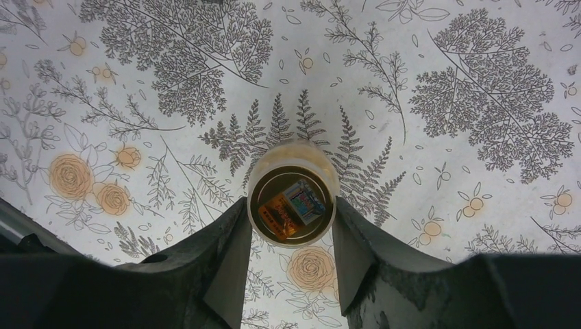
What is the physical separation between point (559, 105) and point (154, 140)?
299mm

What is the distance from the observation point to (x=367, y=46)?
21.1 centimetres

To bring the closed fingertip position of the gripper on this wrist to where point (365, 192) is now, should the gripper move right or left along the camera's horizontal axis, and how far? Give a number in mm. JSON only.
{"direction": "right", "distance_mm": 56}

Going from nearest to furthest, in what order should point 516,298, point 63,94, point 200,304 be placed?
point 516,298, point 200,304, point 63,94

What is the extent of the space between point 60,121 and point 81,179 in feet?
0.16

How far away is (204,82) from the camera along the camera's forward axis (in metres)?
0.23

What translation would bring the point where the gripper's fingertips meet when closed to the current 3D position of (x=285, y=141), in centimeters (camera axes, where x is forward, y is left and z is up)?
(7.6, 0.5, 3.8)

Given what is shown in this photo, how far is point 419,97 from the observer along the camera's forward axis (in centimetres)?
21.2

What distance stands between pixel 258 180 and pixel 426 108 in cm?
14.7

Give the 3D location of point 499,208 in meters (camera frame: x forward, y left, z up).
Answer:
(0.219, -0.154, -0.030)

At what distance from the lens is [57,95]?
23.7cm

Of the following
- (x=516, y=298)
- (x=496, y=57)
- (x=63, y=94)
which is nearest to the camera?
(x=516, y=298)

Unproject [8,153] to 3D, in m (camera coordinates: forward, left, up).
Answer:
(0.249, 0.242, 0.012)

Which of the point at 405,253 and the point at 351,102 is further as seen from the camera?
the point at 351,102

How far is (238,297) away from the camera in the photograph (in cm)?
11.2

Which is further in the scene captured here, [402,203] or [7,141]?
[7,141]

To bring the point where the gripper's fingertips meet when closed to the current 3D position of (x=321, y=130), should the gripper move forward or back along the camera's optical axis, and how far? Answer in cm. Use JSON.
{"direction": "forward", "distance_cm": 7.3}

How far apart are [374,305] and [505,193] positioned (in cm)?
20.1

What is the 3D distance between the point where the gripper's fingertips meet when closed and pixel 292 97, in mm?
100

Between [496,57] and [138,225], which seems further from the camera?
[138,225]

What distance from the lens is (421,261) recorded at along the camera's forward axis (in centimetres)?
7.2

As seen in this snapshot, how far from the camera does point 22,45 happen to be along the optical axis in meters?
0.23

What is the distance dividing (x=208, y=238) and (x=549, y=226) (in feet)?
0.82

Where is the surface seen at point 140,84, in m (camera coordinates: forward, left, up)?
(0.230, 0.120, 0.065)

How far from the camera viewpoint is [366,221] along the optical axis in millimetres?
109

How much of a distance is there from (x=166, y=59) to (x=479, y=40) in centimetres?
22.6

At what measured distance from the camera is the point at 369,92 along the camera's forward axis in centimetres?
21.5
